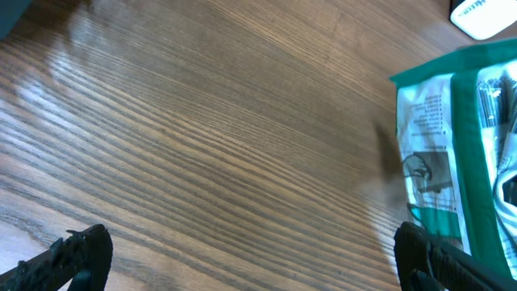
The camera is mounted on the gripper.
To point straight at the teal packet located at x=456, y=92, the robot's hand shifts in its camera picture up.
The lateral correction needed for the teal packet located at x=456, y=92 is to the right.
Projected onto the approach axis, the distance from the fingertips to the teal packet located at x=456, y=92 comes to 124 millimeters.
